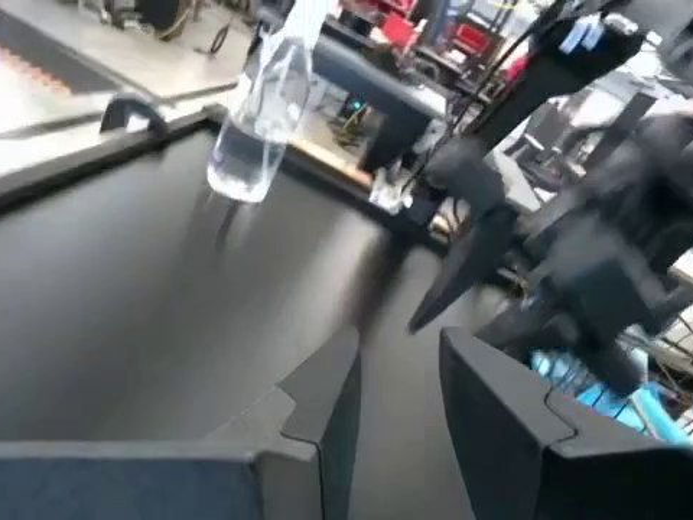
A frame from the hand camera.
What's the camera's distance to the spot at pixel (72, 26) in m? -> 3.26m
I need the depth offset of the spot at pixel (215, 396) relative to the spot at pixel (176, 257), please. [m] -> -0.10m
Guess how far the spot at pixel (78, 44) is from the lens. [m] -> 3.05m
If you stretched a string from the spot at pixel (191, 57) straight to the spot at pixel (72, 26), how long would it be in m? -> 0.94m
